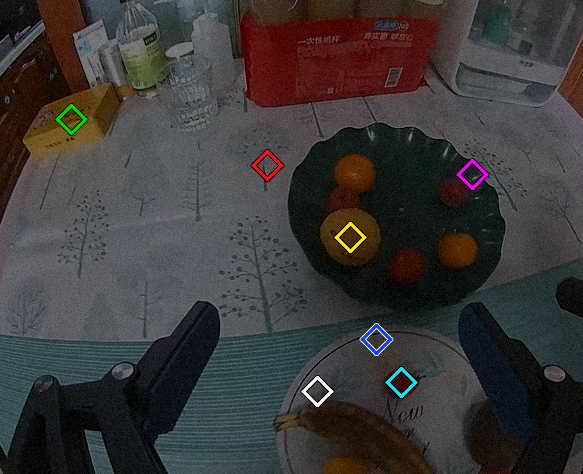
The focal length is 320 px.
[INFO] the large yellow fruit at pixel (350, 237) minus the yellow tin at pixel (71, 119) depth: -132 millimetres
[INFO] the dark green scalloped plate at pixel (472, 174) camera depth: 337 millimetres
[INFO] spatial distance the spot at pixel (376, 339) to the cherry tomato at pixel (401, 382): 51 millimetres
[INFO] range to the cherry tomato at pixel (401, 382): 233 millimetres
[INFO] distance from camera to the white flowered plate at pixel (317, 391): 255 millimetres
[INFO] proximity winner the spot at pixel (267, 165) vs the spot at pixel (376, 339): the spot at pixel (376, 339)
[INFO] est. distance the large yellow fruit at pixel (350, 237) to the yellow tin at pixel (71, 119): 477 millimetres
